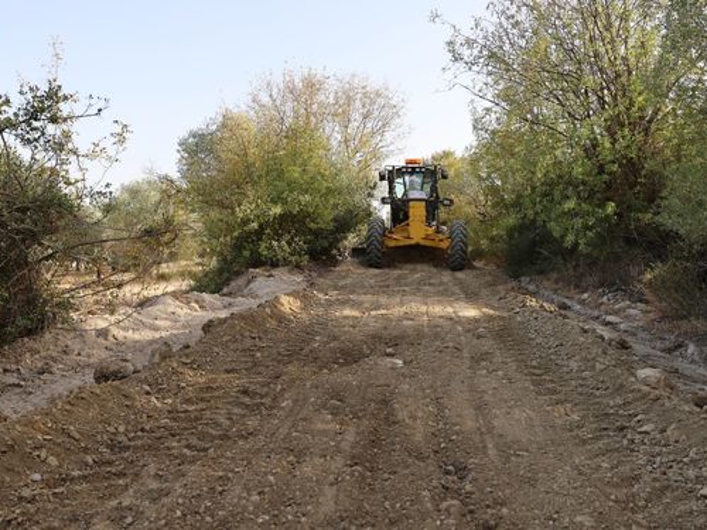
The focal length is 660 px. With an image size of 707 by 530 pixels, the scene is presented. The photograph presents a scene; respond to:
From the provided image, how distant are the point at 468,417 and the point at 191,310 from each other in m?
5.99

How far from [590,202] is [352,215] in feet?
30.0

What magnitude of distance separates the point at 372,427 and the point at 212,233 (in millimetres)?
12790

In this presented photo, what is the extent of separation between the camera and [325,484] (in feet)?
12.5

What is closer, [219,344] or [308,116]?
[219,344]

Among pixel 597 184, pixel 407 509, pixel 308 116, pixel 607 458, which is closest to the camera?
pixel 407 509

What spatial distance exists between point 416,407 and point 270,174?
1256 centimetres

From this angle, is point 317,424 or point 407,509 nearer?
point 407,509

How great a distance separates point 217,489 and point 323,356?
132 inches

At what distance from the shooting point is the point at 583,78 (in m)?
13.1

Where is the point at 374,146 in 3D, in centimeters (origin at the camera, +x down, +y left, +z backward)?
(-684, -119, -3808)

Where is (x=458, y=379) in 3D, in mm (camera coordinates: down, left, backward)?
(1053, -969, -6060)

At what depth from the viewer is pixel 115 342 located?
7.44m

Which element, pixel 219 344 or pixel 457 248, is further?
pixel 457 248

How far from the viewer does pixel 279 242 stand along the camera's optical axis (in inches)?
662

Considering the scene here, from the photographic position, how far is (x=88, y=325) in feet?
25.0

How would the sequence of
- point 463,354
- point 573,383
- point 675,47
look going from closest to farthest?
point 573,383 → point 463,354 → point 675,47

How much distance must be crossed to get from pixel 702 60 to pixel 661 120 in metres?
3.66

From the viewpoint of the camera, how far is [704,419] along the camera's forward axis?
4507 millimetres

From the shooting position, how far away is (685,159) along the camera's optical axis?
33.4 ft

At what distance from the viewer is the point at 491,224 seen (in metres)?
18.7

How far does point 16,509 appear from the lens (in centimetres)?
355

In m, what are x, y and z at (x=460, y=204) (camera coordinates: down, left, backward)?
(-2.54, -4.46, -27.52)
